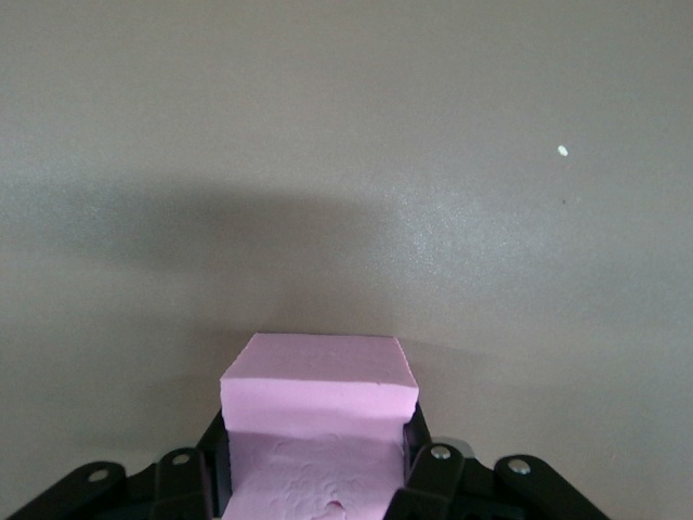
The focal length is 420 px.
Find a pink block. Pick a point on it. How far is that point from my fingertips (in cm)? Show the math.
Where the fingertips would meet: pixel (321, 414), depth ≈ 16.4 cm
Pink block: pixel (316, 406), depth ≈ 12.9 cm
Forward = object depth − fingertip depth = 12.9 − 16.4 = -3.5 cm
Right of the fingertips ≈ 0.1 cm
Down from the fingertips ≈ -1.5 cm
Straight-line distance = √(forward² + right² + down²) = √((-3.5)² + 0.1² + (-1.5)²) = 3.8 cm
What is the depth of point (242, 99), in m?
0.176
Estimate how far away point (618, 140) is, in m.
0.182
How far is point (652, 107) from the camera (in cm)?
18.2
